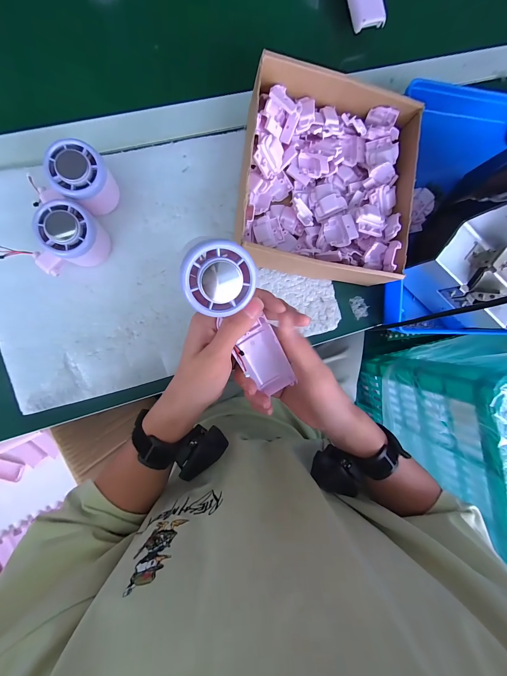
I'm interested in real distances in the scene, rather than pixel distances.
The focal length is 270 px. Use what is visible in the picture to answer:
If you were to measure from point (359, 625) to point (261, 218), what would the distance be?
0.36 meters

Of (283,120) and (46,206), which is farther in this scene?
(283,120)

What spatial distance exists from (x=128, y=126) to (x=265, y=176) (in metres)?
0.19

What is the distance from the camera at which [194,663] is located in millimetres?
148

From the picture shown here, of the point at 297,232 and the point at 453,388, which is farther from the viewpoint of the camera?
the point at 453,388

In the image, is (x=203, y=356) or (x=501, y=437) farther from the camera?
(x=501, y=437)

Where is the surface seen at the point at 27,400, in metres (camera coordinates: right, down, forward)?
(-0.265, 0.074, 0.321)

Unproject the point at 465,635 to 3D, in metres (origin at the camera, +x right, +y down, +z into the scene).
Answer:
(0.129, 0.181, 0.166)

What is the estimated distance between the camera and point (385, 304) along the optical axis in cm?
38.2

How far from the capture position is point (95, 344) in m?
0.33

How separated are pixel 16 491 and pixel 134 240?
71.5 cm

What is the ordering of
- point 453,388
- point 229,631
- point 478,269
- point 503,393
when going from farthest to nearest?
point 453,388, point 503,393, point 478,269, point 229,631

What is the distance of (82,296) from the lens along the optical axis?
1.068 feet

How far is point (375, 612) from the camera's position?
0.17 metres

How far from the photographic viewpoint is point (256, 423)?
0.45m

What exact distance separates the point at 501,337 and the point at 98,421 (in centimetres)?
72.0

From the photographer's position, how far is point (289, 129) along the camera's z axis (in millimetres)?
318

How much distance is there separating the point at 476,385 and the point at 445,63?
0.46m

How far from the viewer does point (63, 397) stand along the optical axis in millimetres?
332

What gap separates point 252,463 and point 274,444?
2.50 inches

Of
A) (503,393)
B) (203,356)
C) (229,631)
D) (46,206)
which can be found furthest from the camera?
(503,393)

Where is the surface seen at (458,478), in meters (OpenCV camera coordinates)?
(0.337, 0.230, 0.449)

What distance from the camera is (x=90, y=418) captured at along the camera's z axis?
0.45 m
